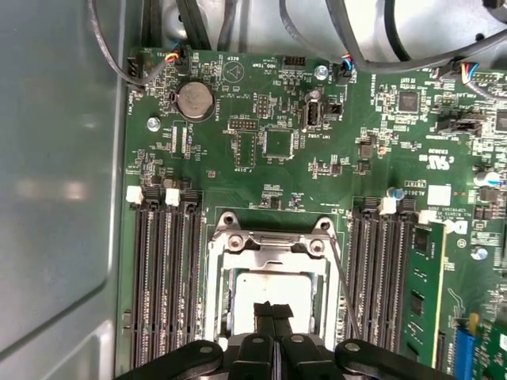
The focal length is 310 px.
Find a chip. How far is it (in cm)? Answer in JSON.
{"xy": [407, 99], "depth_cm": 18.0}
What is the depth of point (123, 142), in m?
0.181
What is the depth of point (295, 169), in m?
0.182
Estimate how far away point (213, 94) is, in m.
0.179
